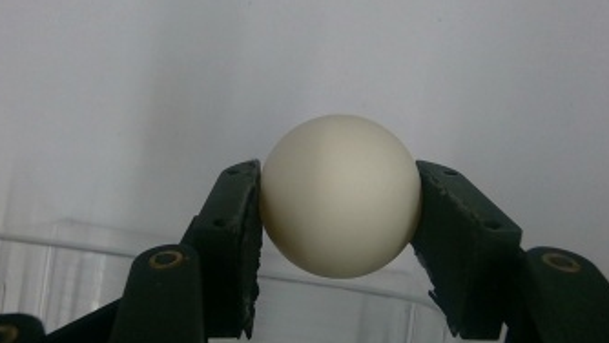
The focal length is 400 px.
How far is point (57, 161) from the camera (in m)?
0.288
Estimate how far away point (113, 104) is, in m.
0.284
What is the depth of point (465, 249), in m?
0.066
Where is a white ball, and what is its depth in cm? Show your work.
Position in the image: (338, 181)
Edge pixels: (340, 115), (340, 276)
Apparent size = 276 - 115 = 161 px
Physical size ≈ 3.4 cm
Depth = focal length * physical size / apparent size = 400 * 3.4 / 161 = 8.4 cm
